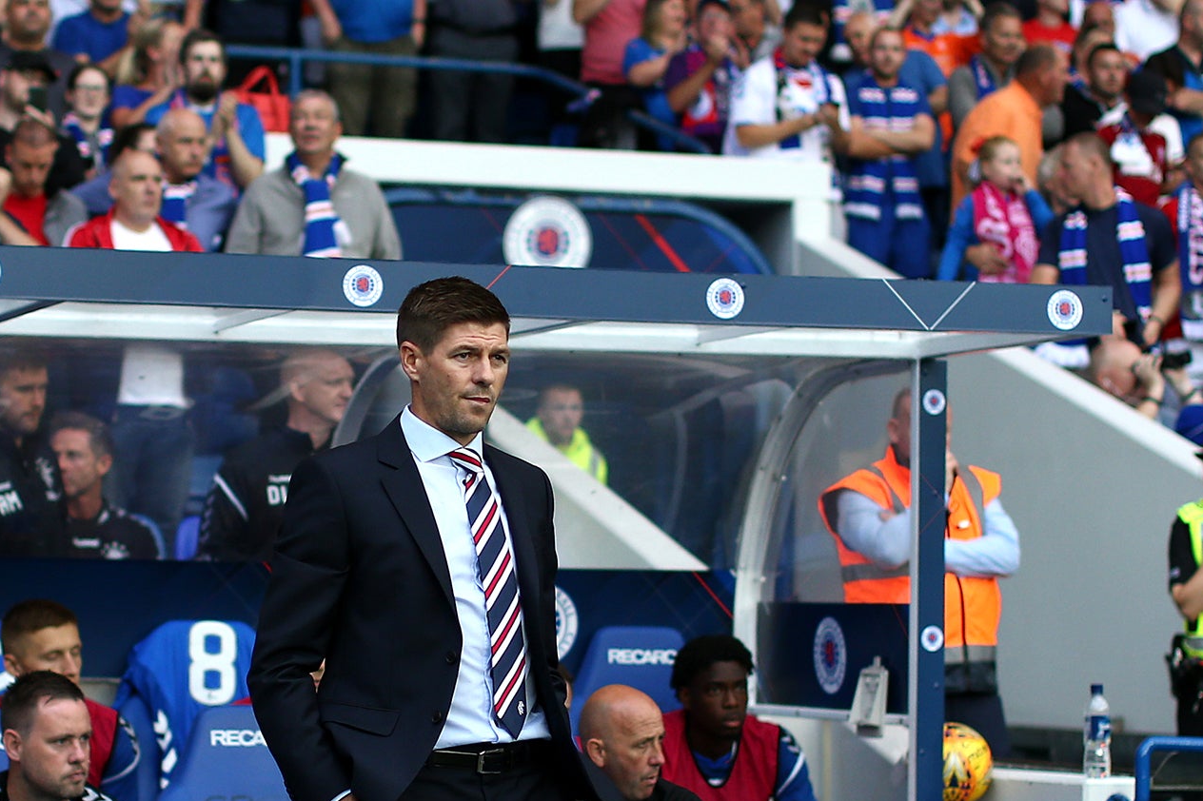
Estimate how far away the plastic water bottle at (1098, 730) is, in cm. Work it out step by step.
Endpoints: (1098, 683), (1096, 777)
Actual size ~ 27.8 cm
Apparent size = sqrt((1098 - 1096)**2 + (777 - 683)**2) = 94 px
Focal length ~ 4630 px
Depth = focal length * actual size / apparent size = 4630 * 27.8 / 94 = 1369.3 cm
